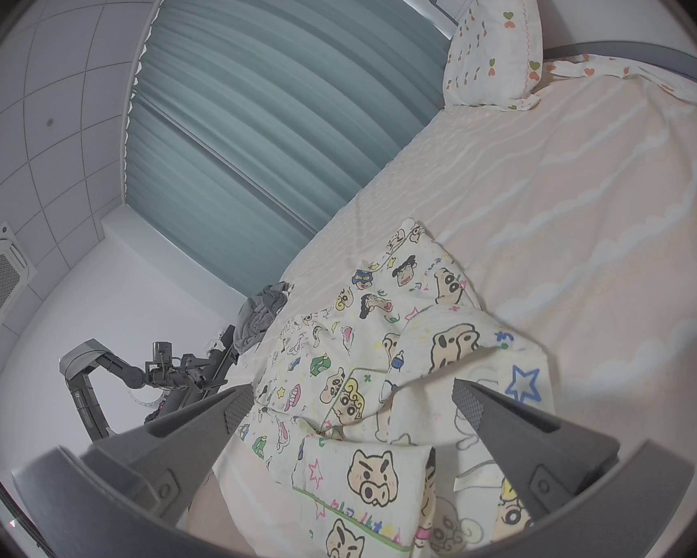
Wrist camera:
1. So how far away from us is point [464, 366] in this picture, in cm?
~14.1 cm
2. Camera distance of point [437, 219], in cm?
~31.2 cm
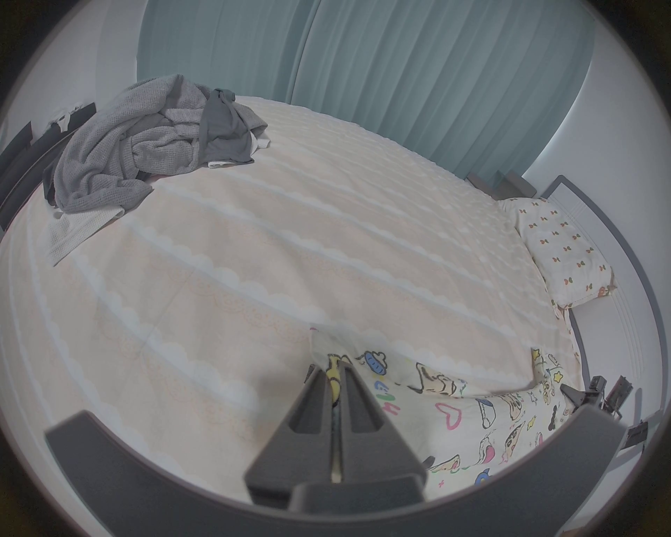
3. So how far away from us is point [208, 217] in this picture, in cm?
~17.7 cm
4. Camera distance of point [237, 236], in cm?
~17.5 cm
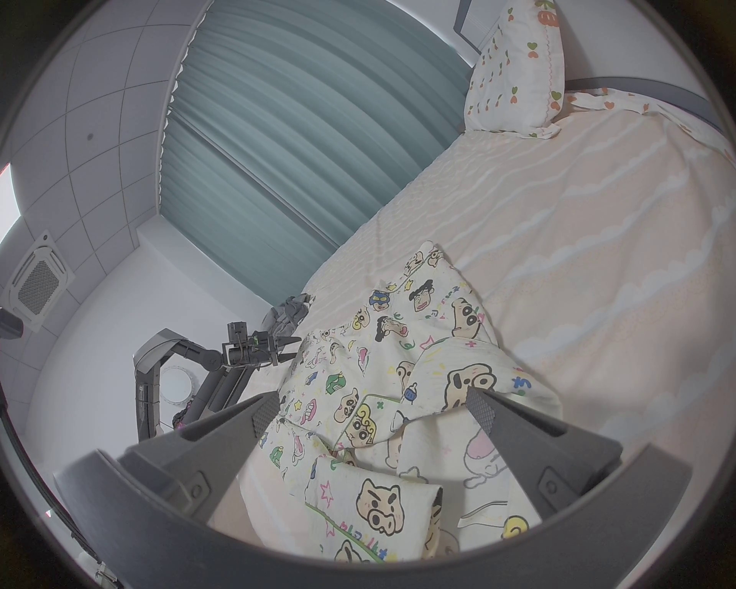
5. So how far away from us is point [409, 134] in this picture, in cm?
~105.7 cm
6. Camera distance of point [544, 368], in cm?
~10.3 cm
